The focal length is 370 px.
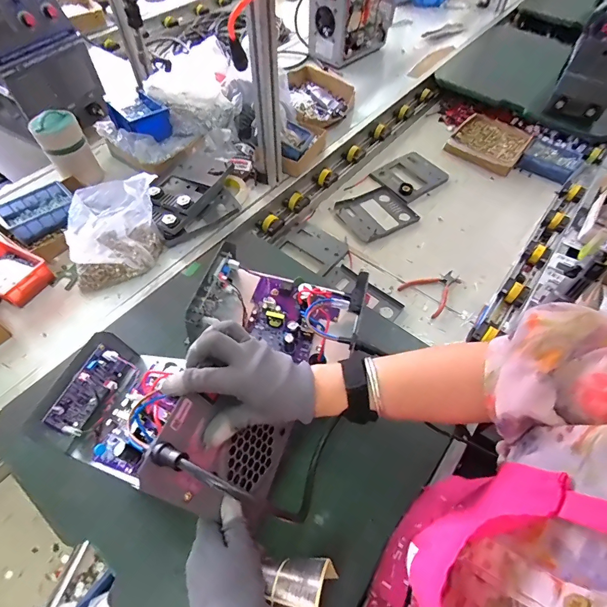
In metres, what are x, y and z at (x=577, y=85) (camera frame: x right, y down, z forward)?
(0.844, -0.670, 1.128)

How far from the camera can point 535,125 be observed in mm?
1277

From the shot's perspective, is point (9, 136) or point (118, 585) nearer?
point (118, 585)

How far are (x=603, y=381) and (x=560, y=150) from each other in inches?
49.24

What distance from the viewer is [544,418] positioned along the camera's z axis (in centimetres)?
28.5

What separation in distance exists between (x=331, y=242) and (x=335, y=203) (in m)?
0.146

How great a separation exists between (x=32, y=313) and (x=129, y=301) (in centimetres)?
18.7

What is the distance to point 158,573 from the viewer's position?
20.16 inches

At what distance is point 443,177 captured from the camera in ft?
3.674

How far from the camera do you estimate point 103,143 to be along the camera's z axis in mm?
1010

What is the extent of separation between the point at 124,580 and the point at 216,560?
10.08 inches

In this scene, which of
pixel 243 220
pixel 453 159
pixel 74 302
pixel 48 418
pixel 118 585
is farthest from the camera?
pixel 453 159

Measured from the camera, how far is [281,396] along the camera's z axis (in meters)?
0.361

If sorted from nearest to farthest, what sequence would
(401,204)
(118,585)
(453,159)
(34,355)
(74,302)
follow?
(118,585)
(34,355)
(74,302)
(401,204)
(453,159)

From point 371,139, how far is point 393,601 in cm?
113.5

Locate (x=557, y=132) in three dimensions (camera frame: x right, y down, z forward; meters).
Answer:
(0.890, -0.600, 1.284)

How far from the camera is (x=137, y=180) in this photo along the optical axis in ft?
2.103

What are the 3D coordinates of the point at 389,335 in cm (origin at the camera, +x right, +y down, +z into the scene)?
(16.2, 6.0, 69.3)

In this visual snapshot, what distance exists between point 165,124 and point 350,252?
0.553 m

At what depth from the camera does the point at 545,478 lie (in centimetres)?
25.5

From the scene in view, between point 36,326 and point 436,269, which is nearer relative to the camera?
point 36,326

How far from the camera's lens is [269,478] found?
445 millimetres

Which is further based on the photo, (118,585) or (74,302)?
(74,302)
